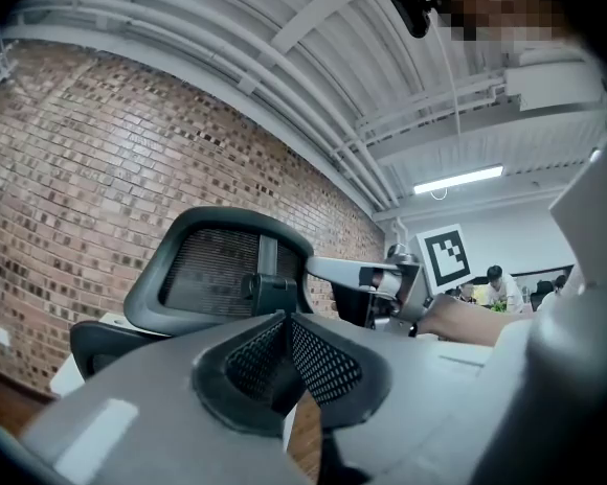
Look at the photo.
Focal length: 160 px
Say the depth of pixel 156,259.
0.5 feet
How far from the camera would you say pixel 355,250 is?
7.3 feet
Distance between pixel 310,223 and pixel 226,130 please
3.6 feet
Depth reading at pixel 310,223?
5.1 feet
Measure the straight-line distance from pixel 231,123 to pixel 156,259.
4.3 feet
